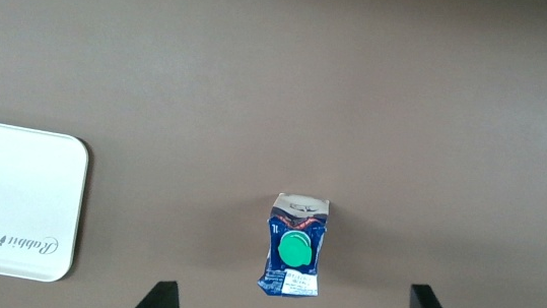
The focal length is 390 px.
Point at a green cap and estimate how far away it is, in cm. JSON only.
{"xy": [295, 251], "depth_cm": 40.1}
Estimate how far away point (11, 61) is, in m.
0.58
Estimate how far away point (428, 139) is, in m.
0.58
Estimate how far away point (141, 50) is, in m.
0.58
